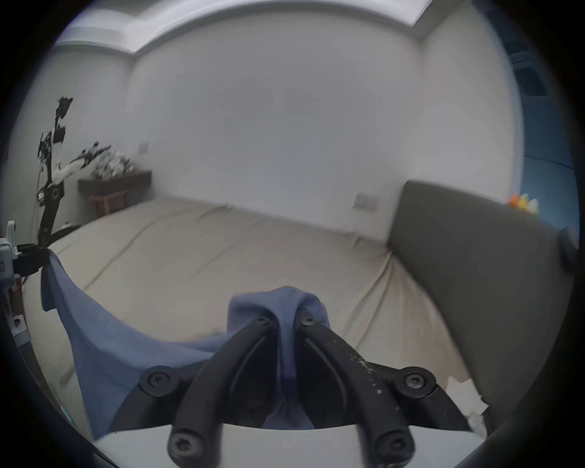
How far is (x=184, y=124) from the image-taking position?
43.44 inches

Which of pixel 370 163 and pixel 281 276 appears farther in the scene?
pixel 370 163

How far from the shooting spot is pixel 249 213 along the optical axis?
4.257ft

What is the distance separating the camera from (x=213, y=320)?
1.346 ft

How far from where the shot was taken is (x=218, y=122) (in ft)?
3.56

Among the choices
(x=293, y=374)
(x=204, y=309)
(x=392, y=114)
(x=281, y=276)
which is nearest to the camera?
(x=293, y=374)

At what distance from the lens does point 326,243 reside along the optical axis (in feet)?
3.45

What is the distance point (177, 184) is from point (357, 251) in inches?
62.16

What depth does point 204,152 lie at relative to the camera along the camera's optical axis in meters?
1.18

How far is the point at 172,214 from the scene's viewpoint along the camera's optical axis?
1.00m

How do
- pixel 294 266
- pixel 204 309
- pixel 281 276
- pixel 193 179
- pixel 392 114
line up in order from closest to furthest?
pixel 204 309 < pixel 281 276 < pixel 294 266 < pixel 392 114 < pixel 193 179

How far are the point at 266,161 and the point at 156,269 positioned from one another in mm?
978

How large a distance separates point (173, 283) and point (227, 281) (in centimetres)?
19.7

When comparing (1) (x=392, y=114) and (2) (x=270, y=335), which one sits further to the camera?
(1) (x=392, y=114)

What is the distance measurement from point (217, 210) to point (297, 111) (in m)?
0.93

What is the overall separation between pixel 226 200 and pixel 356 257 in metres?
1.05

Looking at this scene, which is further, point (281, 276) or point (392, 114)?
point (392, 114)

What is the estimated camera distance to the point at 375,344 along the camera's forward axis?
41.2 cm

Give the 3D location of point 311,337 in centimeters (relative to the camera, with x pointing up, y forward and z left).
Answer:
(-5.0, 7.4, -0.9)

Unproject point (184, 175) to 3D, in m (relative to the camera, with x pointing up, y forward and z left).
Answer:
(0.520, 1.268, 0.952)

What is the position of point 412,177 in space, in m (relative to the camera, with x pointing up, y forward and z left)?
(0.425, 1.035, -0.888)

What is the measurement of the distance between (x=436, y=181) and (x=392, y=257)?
2.371 ft

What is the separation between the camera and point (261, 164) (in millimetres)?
1172
